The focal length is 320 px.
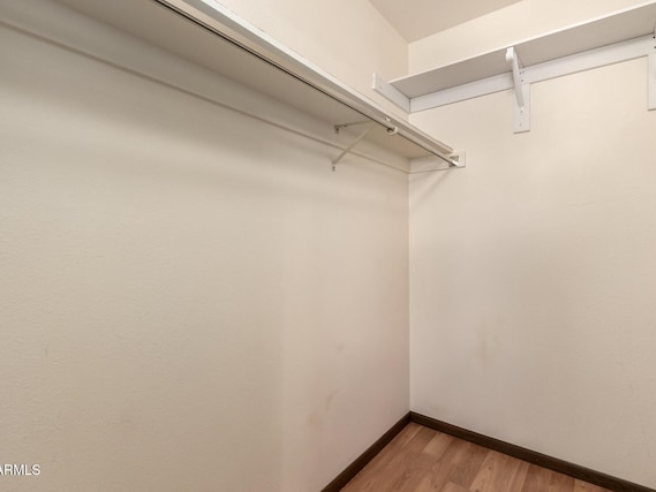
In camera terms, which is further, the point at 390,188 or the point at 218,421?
the point at 390,188

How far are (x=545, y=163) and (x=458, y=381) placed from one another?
1386 millimetres

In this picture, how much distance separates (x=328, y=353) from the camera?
1519mm

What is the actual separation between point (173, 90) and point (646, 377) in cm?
231

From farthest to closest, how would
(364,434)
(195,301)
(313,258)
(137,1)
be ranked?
(364,434) > (313,258) > (195,301) > (137,1)

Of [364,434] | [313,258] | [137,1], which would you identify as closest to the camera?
[137,1]

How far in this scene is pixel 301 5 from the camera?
4.63 feet

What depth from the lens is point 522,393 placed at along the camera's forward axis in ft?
5.89

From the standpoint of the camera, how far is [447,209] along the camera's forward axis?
2055 millimetres

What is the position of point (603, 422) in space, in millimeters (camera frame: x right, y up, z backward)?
(1373, -880, -1591)

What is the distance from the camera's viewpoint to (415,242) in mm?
2181

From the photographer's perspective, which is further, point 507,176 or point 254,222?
point 507,176

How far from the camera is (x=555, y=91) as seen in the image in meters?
1.70

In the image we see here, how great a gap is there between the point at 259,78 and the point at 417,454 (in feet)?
6.81

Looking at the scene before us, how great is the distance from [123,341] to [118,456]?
30cm

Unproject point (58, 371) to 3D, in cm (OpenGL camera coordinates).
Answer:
(-64, -30, -75)

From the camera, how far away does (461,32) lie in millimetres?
2012

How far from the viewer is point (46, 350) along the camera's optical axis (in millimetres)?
739

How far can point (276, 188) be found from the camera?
1.28 m

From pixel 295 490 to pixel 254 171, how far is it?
1334 mm

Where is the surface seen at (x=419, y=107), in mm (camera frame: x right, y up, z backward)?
(620, 944, -2174)

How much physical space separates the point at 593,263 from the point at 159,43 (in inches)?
81.0

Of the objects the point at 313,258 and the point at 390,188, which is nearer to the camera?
the point at 313,258
